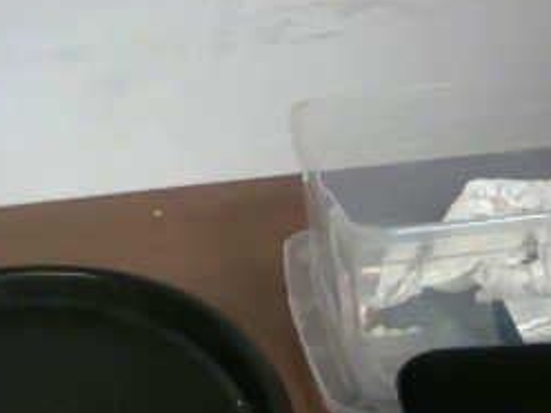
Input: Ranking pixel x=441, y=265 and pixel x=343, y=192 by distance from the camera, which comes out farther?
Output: pixel x=343, y=192
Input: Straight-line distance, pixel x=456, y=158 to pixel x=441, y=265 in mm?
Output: 198 mm
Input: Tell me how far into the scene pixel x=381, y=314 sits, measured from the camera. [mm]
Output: 326 mm
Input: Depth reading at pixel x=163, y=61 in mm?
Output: 582 mm
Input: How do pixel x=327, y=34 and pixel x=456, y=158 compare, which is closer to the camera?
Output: pixel x=456, y=158
